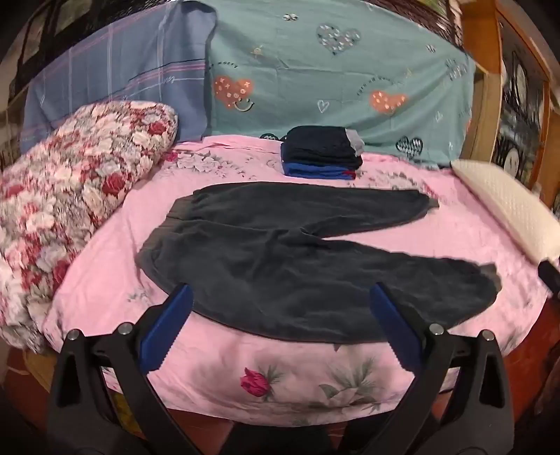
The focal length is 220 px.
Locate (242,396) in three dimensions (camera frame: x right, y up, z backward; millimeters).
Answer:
(-34, -158, -146)

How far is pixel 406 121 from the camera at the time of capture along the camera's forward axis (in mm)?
705

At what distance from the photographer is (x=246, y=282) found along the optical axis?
26.2cm

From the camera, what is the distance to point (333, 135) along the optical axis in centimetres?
57.6

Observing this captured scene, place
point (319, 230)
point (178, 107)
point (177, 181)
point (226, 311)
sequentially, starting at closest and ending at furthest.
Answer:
point (226, 311) → point (319, 230) → point (177, 181) → point (178, 107)

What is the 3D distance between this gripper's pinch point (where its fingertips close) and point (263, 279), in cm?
14.9

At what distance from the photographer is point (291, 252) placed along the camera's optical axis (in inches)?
12.35

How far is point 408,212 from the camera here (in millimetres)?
438

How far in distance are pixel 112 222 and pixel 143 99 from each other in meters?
0.588

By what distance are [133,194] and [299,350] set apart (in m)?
0.500

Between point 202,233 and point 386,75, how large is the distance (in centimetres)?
84.0

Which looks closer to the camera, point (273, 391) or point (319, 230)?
point (273, 391)

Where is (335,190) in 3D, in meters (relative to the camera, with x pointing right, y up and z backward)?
(0.130, 0.075, -0.488)

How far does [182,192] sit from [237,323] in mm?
371

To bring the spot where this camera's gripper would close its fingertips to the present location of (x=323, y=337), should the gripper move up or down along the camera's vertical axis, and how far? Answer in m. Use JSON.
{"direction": "down", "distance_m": 0.083}

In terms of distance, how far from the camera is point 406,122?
2.316 ft

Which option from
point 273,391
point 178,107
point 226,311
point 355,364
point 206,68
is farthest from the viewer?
point 178,107

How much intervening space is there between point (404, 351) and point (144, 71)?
996 mm

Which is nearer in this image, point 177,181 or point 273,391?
point 273,391

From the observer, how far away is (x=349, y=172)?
0.578 meters

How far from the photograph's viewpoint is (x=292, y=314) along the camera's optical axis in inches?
8.87

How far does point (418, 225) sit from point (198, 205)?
0.479 metres

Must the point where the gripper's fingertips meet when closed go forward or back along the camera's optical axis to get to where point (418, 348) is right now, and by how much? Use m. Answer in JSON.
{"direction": "back", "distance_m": 0.074}

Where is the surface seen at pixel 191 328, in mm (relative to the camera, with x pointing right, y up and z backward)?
(-97, -117, -202)

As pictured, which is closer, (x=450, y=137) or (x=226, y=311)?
(x=226, y=311)

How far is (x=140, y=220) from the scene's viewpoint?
368mm

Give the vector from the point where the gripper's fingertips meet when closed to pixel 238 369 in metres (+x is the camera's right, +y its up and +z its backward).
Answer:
(-0.039, -0.106, -0.037)
